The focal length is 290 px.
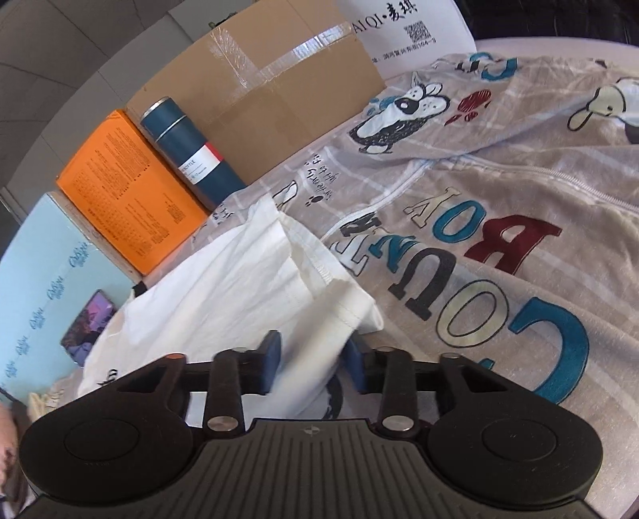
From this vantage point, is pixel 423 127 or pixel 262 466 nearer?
pixel 262 466

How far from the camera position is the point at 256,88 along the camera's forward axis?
44.0 centimetres

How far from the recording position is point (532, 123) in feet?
0.505

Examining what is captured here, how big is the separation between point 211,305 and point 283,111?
1.218 feet

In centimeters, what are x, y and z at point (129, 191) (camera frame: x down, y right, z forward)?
(-13.8, -33.6, 47.1)

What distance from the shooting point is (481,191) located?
17.2cm

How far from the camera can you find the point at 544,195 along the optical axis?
0.127 m

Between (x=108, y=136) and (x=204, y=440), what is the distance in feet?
1.835

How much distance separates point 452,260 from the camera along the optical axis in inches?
5.66

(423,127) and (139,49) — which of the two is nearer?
(423,127)

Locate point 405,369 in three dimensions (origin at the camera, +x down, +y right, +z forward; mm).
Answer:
(30, 28, 80)

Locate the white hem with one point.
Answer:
(320, 319)

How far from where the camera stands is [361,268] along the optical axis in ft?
0.633

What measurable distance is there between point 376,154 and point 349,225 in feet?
0.370

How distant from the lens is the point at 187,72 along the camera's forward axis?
399mm

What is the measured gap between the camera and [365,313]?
4.96 inches

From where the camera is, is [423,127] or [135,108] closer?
[423,127]

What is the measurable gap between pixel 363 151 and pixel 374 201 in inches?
3.90
